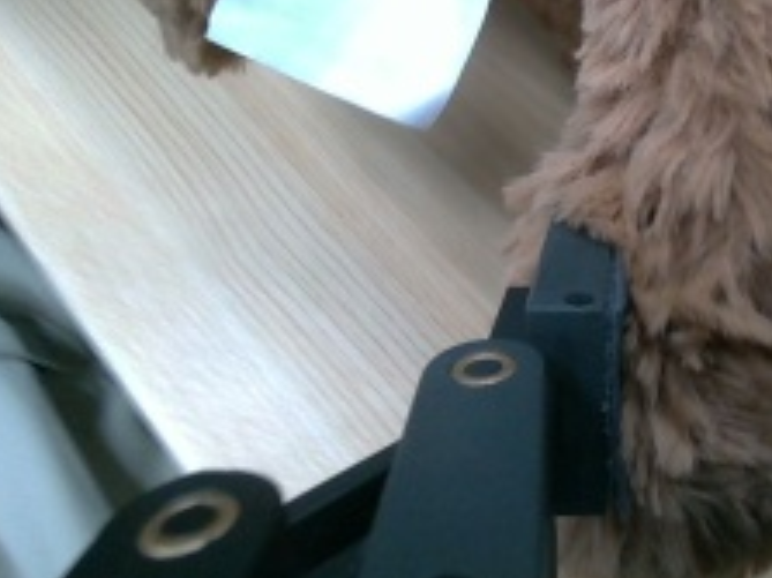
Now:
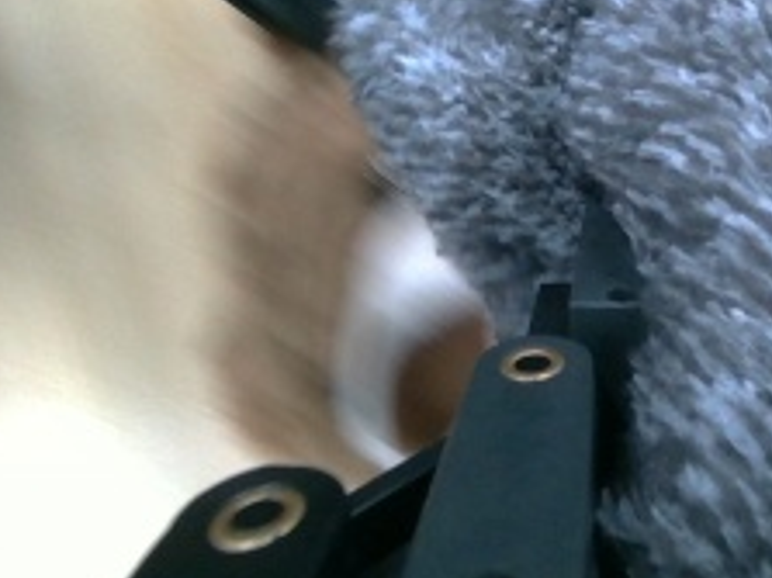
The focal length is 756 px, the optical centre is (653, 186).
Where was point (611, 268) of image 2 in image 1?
moved
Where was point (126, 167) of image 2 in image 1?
out of view
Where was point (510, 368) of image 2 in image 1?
on the gripper
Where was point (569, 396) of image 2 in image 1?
on the gripper
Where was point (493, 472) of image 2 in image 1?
on the gripper
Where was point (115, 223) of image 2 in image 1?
out of view
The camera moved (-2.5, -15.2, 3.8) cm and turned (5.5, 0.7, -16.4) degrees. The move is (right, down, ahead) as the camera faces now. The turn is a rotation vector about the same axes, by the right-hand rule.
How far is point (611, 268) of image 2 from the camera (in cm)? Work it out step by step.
In image 1: it moved, so can't triangulate
Estimated depth ≈ 8.6 cm
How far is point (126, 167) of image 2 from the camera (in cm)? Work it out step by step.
In image 1: out of view, so can't triangulate
Estimated depth ≈ 22.8 cm
